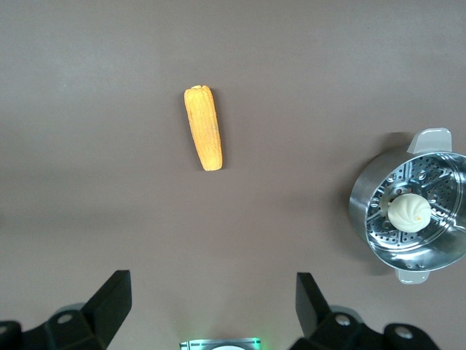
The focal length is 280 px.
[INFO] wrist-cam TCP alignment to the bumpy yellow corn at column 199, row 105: Left by 0.047 metres, up by 0.144 metres.
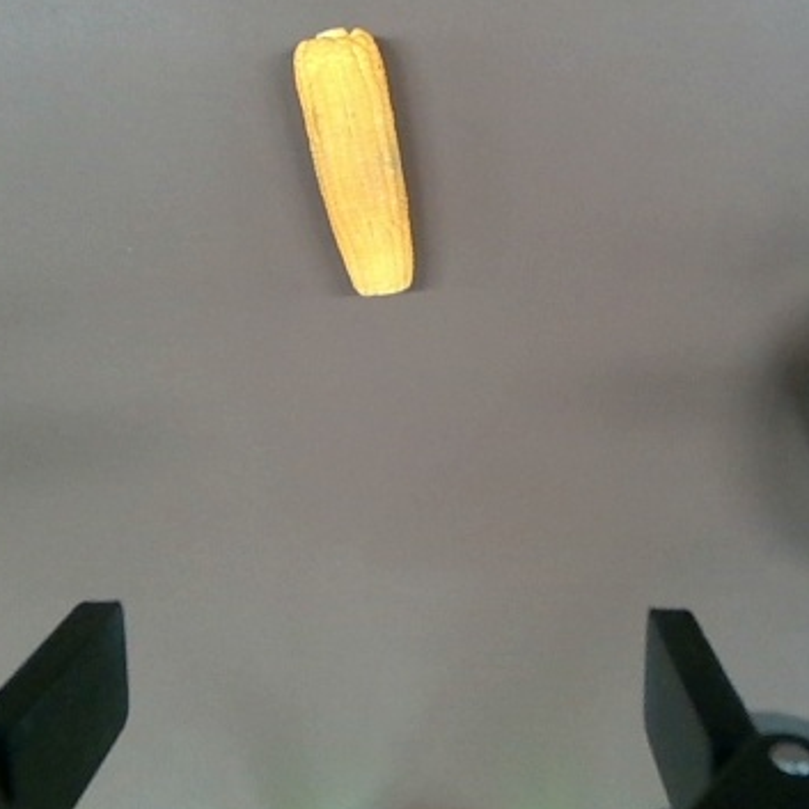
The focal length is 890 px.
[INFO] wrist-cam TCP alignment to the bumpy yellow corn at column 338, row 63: Left by 0.049 metres, up by 0.155 metres.
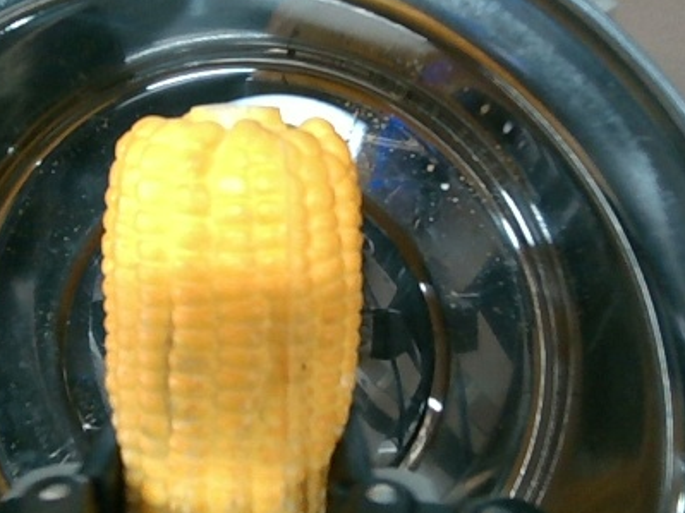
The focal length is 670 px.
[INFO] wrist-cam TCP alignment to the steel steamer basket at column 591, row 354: Right by 0.091 metres, up by 0.018 metres.
